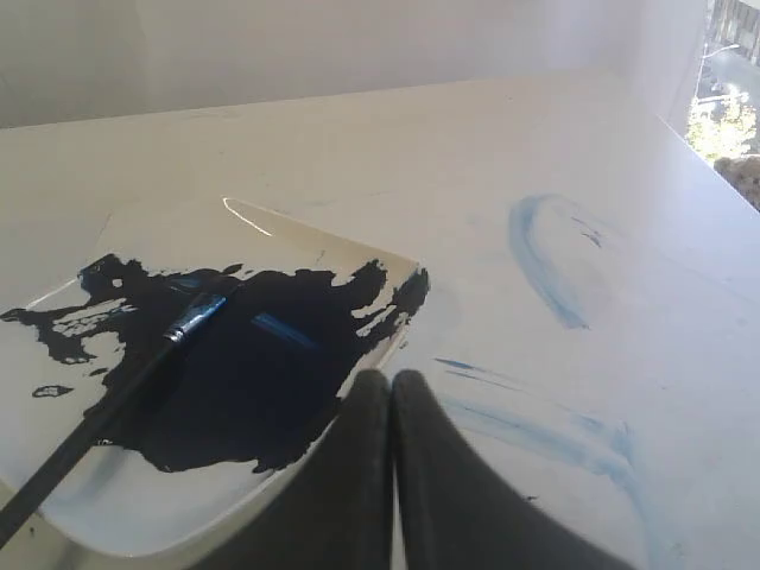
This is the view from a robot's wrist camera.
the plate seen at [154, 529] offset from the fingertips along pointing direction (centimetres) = 11.1
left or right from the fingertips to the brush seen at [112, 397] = left
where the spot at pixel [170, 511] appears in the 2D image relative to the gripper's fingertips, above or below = below
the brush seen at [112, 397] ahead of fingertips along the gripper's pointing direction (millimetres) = 183
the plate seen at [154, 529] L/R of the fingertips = left
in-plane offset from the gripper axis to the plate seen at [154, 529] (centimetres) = left: 10.3; down: 13.6
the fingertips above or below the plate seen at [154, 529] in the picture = above
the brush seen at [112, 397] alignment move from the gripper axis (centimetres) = left: 14.8; down: 11.3
